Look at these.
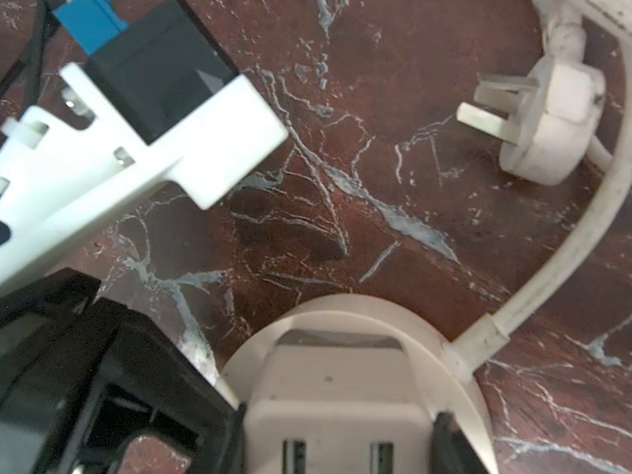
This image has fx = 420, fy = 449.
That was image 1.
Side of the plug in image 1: right.
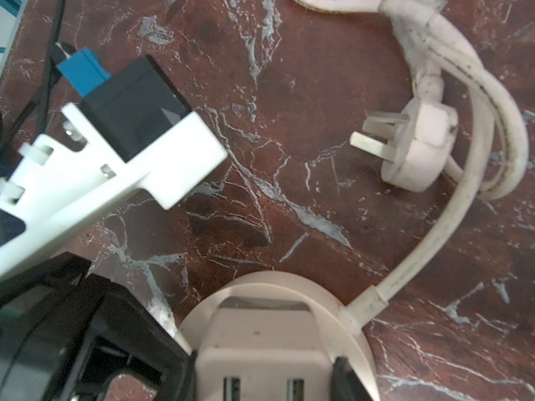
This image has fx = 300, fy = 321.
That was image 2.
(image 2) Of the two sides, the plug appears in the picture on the right.
